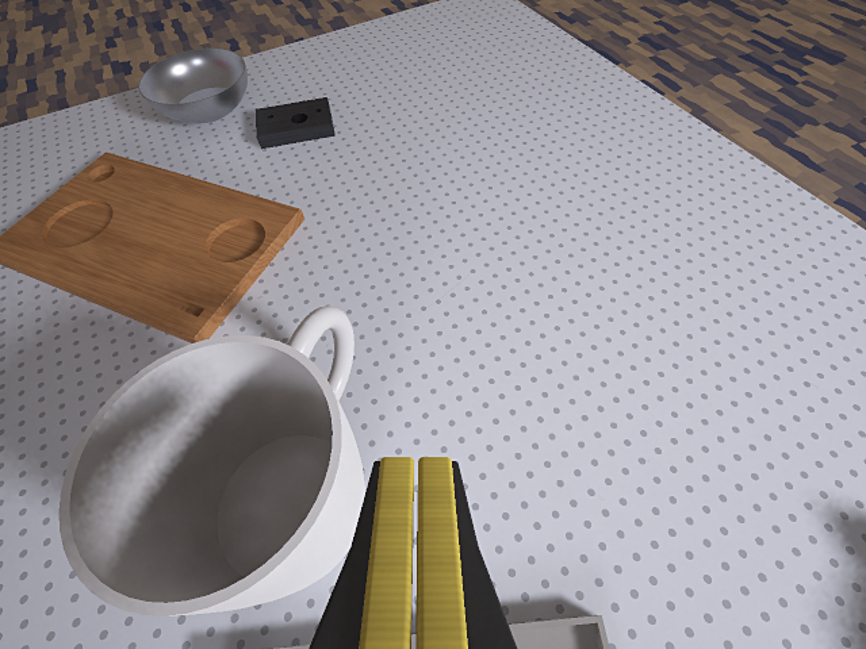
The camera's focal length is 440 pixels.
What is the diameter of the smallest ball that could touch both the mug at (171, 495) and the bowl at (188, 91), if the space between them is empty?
0.265m.
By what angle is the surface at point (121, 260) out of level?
0°.
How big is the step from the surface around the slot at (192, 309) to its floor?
0.004m.
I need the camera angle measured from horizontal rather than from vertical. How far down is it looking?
57°.
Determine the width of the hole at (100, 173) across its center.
0.021m.
